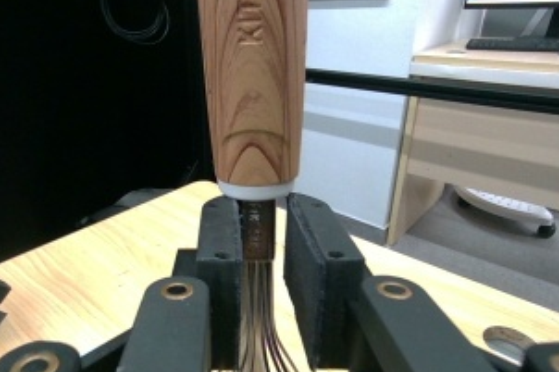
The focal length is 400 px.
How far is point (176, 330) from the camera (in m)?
0.061
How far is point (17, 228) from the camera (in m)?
1.471
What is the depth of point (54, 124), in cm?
144.2
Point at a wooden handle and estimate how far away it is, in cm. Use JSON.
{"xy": [252, 10], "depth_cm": 8.9}
